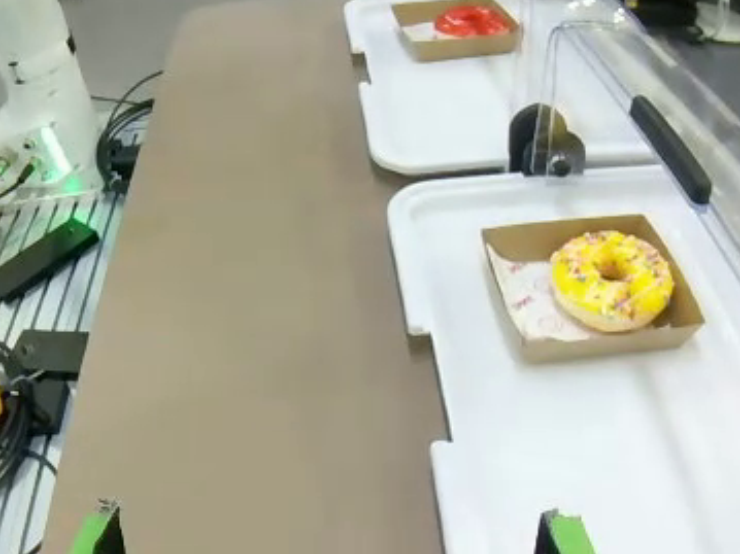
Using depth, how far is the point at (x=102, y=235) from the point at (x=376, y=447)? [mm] 590 millimetres
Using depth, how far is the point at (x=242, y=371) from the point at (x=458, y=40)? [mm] 532 millimetres
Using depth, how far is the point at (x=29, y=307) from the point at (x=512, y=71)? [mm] 646 millimetres
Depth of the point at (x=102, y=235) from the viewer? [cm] 92.8 centimetres
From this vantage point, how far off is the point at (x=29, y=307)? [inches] 32.8 inches
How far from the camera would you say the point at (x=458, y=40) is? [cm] 87.9 centimetres
